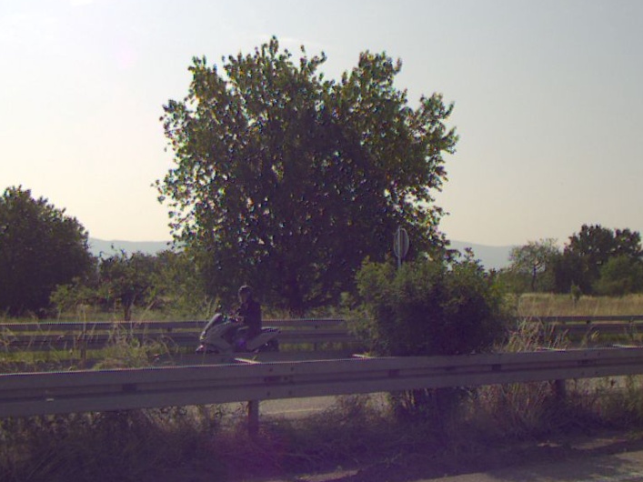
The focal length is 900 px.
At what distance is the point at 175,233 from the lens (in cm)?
3516

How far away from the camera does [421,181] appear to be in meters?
34.6

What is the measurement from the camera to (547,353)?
31.5 feet

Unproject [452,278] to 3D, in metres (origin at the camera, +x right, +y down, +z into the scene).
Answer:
(1.19, 0.34, 8.52)

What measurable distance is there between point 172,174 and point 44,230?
29926 mm

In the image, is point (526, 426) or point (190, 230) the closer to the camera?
point (526, 426)

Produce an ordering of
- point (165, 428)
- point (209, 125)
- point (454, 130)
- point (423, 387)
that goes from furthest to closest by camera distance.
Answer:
point (454, 130), point (209, 125), point (423, 387), point (165, 428)

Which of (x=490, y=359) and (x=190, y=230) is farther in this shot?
(x=190, y=230)

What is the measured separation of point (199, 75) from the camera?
32026mm

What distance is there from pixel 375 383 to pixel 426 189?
2546 centimetres

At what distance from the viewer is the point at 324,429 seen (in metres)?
8.00

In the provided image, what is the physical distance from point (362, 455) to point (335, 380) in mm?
690

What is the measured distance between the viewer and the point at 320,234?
3106 cm

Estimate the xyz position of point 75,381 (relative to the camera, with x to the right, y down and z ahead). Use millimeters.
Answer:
(-1819, 1000, 6435)

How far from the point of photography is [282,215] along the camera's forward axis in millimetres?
31707

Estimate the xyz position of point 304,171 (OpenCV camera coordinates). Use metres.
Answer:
(-0.65, -2.21, 30.03)

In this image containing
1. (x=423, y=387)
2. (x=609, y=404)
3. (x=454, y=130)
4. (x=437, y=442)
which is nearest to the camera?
(x=437, y=442)

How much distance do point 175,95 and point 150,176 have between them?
3225 millimetres

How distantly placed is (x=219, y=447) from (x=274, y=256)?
23918 mm

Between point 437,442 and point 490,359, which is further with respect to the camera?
point 490,359

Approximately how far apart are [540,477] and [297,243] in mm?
24915

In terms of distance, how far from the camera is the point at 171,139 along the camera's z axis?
33627 millimetres

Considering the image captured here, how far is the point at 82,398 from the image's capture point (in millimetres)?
6435
